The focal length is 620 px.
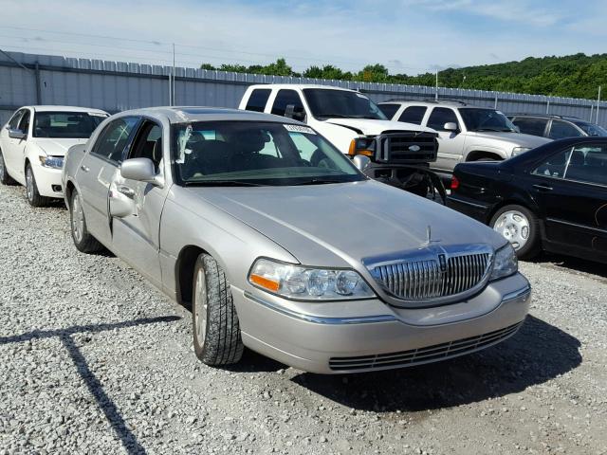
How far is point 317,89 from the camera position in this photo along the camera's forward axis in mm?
10719

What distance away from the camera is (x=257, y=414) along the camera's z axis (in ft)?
11.1

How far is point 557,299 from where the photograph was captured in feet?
18.6

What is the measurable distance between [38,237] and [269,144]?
3692 millimetres

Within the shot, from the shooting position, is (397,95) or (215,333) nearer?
(215,333)

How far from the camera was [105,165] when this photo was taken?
219 inches

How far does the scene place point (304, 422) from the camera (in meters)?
3.34

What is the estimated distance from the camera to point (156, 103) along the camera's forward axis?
1798 centimetres

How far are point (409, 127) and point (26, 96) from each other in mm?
10627

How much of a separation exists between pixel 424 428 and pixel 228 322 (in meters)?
1.25

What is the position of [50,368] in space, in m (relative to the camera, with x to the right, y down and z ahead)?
(-1.55, 0.87, 3.79)

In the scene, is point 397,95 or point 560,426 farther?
point 397,95

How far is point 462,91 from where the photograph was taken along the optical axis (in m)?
24.5

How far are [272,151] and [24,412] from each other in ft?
8.51

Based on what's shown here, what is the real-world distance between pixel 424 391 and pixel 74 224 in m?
4.33

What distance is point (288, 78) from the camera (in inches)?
817

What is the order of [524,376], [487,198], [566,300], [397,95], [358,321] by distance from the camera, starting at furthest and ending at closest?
[397,95] → [487,198] → [566,300] → [524,376] → [358,321]

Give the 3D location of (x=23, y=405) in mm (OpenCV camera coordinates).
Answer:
(-1522, 966, 3355)

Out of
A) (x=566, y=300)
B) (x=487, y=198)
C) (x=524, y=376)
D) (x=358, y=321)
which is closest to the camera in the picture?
(x=358, y=321)

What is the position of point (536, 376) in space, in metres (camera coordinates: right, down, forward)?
(1.51, 0.97, 4.02)

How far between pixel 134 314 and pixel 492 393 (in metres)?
2.69

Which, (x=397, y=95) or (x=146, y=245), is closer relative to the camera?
(x=146, y=245)

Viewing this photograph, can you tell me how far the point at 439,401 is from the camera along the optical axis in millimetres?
3631
